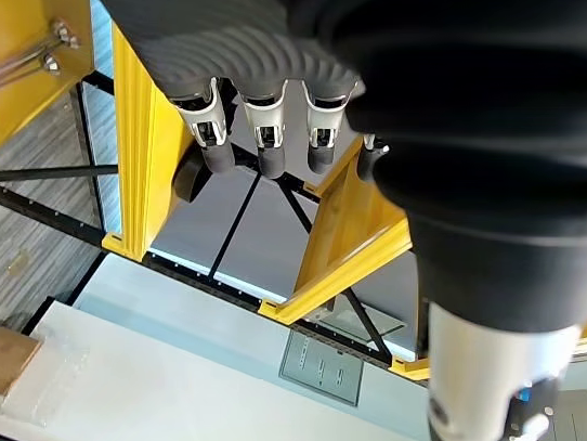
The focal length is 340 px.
From where the picture was taken, point 184,24 is about 3 in away.
The estimated distance from point 95,107 to point 195,108 is 61 in.
The photo places point 95,107 at a depth of 55 in.
Point 3,370 and point 525,3 differ in depth, and the closer of them is point 525,3.
Point 195,108 lies at roughly 5 in from the camera.
